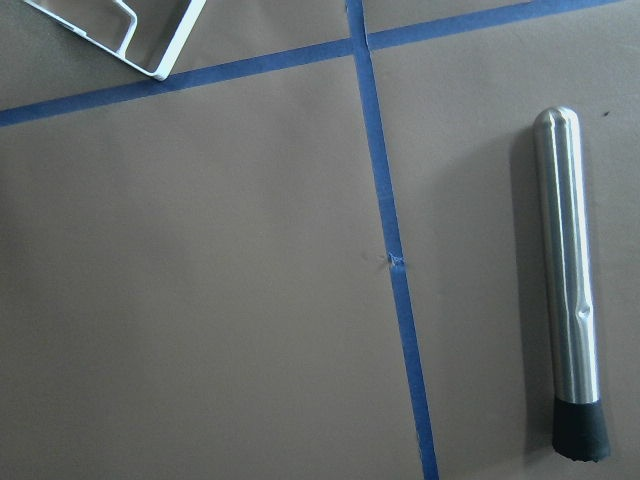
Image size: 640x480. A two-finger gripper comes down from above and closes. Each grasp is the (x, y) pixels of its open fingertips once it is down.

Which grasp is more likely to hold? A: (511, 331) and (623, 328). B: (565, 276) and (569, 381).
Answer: A

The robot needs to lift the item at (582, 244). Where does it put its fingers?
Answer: [[524, 287], [600, 280]]

